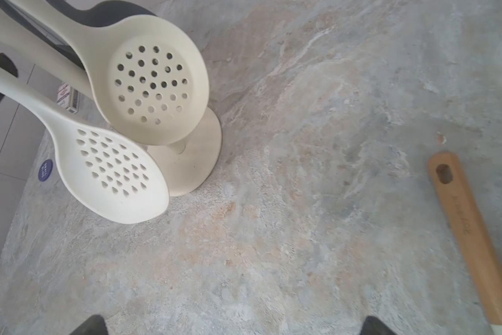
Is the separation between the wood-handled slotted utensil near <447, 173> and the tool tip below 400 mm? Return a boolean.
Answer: True
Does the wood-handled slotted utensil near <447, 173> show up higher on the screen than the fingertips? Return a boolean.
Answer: True
